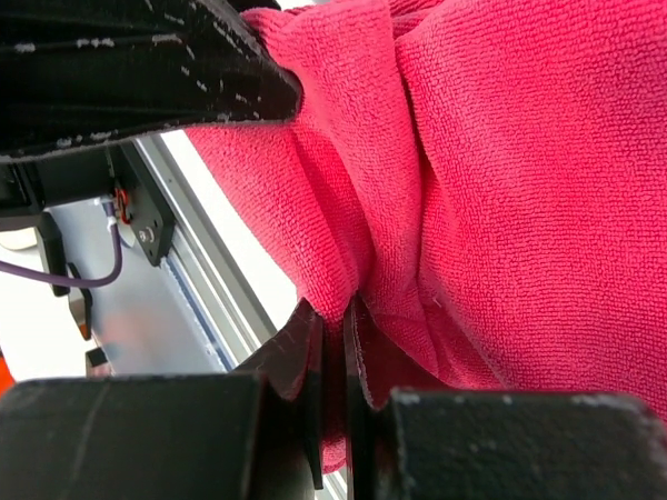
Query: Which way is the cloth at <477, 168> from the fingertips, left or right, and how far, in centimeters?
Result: 3.6 to the right
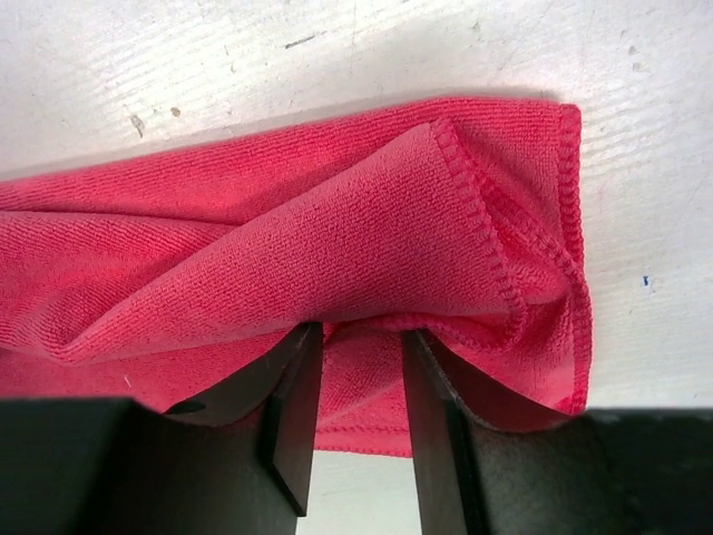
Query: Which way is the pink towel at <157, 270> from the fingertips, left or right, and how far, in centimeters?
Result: 6.9 to the left
